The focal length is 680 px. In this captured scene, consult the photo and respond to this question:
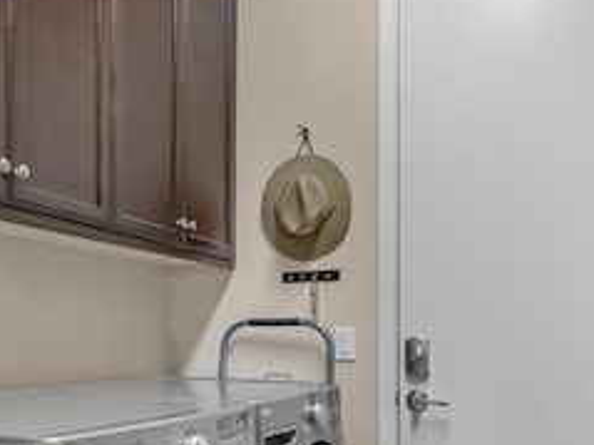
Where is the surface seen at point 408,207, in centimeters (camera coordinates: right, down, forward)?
(36, -3, 239)

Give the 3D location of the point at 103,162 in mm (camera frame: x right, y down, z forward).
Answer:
(-530, -155, 1824)

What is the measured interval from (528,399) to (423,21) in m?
1.27

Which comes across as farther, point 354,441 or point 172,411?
point 354,441

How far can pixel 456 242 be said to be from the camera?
2.31m

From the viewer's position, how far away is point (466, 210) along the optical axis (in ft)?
7.61

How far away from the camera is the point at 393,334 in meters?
2.32

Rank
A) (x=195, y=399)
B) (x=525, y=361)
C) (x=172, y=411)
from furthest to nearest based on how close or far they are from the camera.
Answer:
1. (x=525, y=361)
2. (x=195, y=399)
3. (x=172, y=411)

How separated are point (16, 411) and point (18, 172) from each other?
549 mm

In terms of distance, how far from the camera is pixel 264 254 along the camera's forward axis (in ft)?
8.36

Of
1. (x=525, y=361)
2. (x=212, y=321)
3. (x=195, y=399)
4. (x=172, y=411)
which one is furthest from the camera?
(x=212, y=321)

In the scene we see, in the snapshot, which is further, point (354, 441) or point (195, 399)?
point (354, 441)

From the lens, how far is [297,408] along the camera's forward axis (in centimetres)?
181

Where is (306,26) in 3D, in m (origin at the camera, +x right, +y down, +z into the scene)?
(0.01, -0.68, 2.63)

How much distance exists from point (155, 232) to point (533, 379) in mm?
1243

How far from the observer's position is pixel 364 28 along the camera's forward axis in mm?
2545

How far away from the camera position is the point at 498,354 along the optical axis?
2.21 m

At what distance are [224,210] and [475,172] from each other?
850 millimetres

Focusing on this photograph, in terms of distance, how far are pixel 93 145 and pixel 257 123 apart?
93 cm

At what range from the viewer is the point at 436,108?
2.41 metres

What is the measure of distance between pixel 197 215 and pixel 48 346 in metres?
0.66

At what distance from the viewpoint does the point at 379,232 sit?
7.88 feet

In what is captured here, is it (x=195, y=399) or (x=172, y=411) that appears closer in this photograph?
(x=172, y=411)
